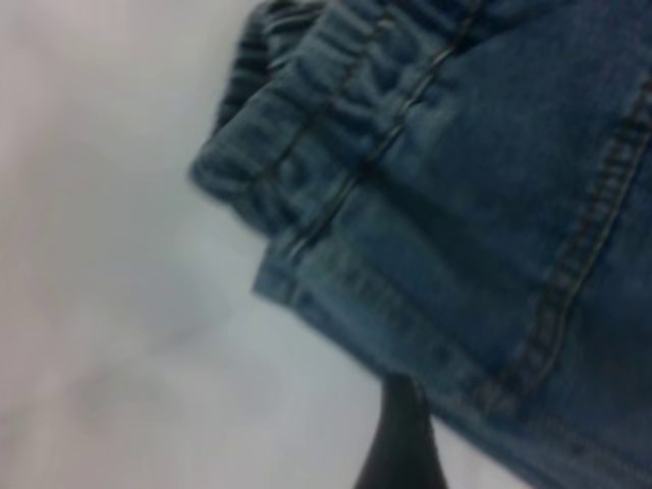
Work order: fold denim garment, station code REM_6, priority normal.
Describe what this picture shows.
A blue denim garment with a gathered elastic edge lies on a pale surface, with a blurry dark gripper tip at the bottom.

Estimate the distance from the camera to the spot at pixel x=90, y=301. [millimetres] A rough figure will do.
approx. 277 millimetres

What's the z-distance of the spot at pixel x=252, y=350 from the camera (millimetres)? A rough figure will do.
approx. 264 millimetres

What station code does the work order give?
REM_6

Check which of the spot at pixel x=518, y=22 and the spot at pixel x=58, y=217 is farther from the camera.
the spot at pixel x=58, y=217

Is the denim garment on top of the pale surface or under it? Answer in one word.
On

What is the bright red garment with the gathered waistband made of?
The garment isn't red; it is blue and looks like denim.

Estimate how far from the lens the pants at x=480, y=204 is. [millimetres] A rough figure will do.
approx. 228 millimetres

